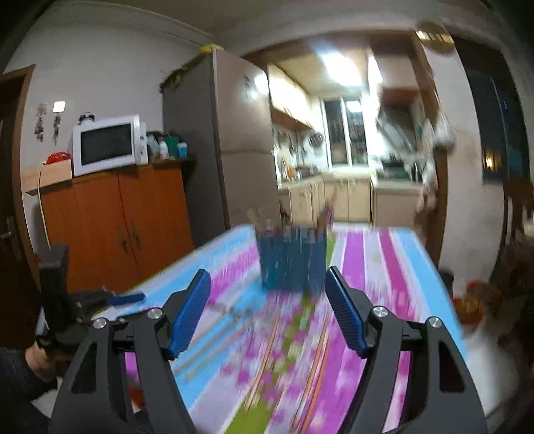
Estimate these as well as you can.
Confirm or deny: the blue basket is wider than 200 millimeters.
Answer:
Nope
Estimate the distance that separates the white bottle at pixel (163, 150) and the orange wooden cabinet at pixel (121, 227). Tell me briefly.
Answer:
About 457 millimeters apart.
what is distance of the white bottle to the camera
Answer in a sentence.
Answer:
It's 939 millimeters away.
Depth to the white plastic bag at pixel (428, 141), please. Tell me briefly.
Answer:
Looks like 1091 millimeters.
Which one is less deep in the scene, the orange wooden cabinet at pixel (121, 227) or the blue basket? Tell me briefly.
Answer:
the blue basket
